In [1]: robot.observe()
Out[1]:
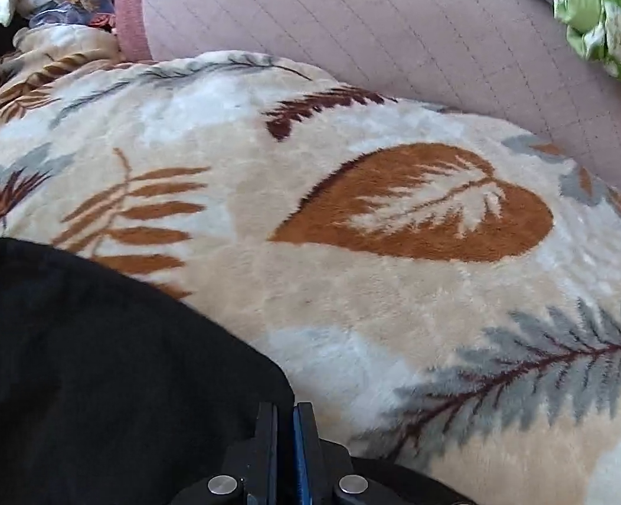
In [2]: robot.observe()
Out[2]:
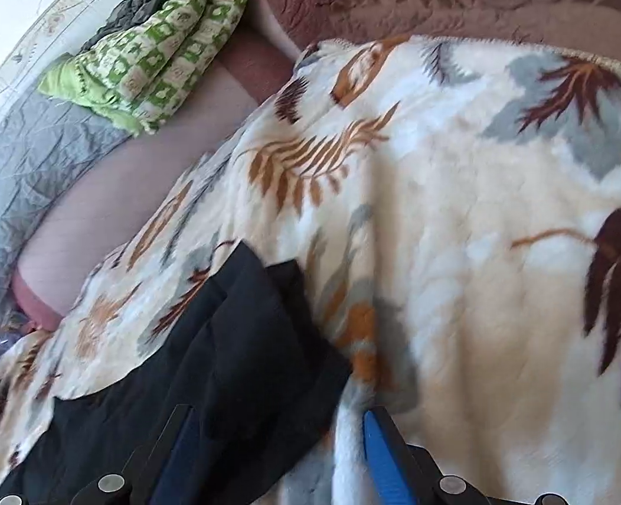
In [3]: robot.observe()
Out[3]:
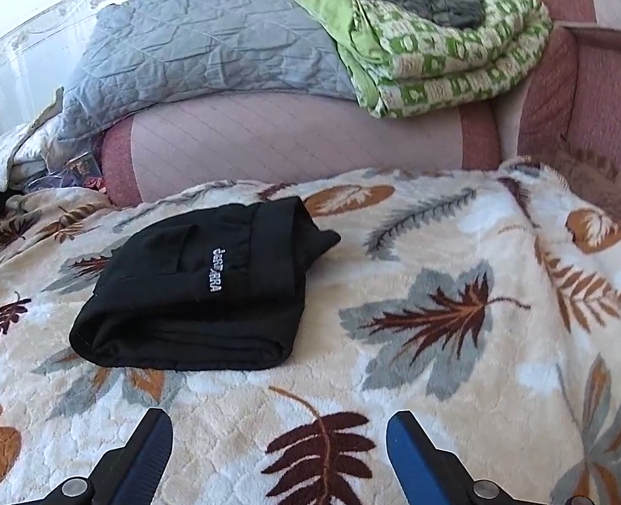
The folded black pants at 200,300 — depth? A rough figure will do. About 0.24 m
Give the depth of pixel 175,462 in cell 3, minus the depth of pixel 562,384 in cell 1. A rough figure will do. 0.04 m
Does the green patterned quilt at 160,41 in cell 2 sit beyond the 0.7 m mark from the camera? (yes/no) No
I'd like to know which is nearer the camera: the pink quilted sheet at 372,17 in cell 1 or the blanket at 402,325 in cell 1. The blanket
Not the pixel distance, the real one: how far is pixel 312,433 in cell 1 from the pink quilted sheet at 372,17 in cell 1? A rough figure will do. About 0.30 m
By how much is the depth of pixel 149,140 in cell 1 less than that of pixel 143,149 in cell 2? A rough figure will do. 0.39 m
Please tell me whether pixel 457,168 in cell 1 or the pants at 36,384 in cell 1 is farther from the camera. Pixel 457,168 in cell 1
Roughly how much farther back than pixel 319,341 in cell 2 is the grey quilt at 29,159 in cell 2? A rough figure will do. About 0.39 m
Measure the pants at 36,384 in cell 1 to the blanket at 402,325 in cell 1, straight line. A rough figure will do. About 0.16 m
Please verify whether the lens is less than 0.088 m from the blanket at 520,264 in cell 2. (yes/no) No
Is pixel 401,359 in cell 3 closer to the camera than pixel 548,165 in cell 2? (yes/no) No
